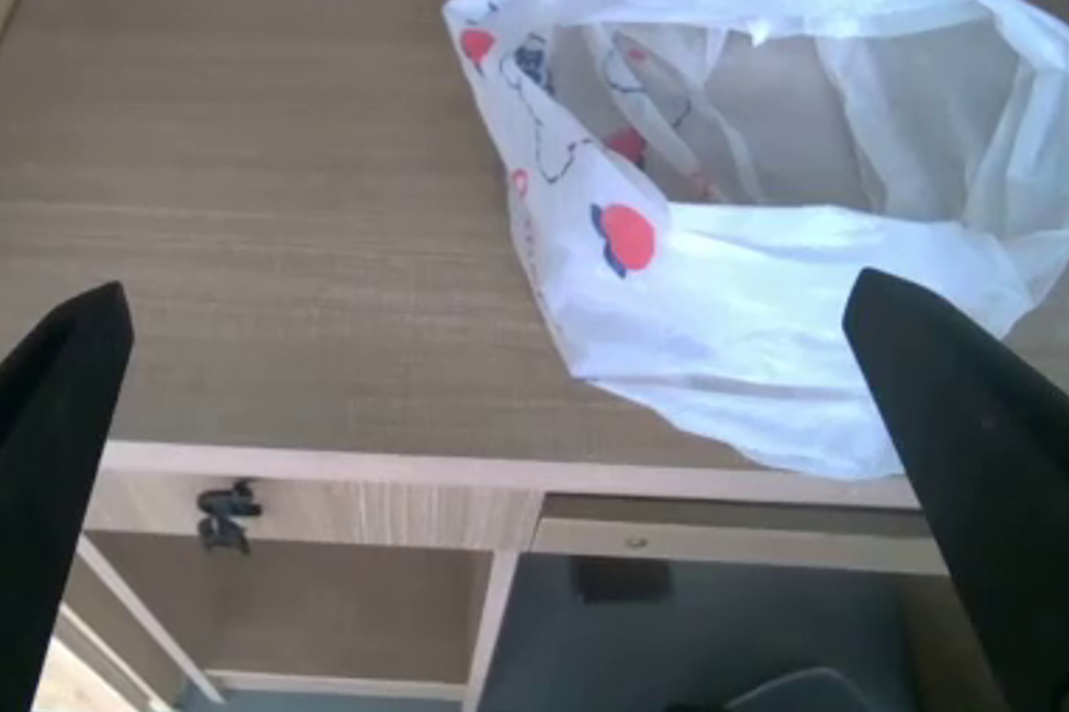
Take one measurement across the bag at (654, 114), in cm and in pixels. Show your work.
True size ≈ 29.2 cm
Edges: (444, 9), (1034, 304)
Size in pixels = √((1034 − 444)² + (304 − 9)²) = 660 px
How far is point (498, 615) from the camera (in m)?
0.685
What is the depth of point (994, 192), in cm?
43.8
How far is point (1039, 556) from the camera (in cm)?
8.8
